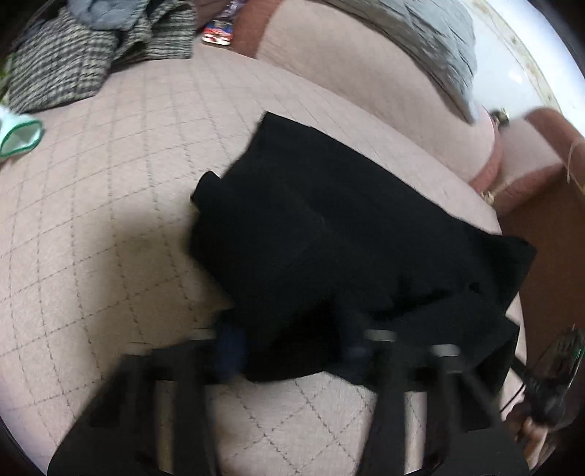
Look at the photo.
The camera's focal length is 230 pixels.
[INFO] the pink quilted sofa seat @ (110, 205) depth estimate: 128 millimeters
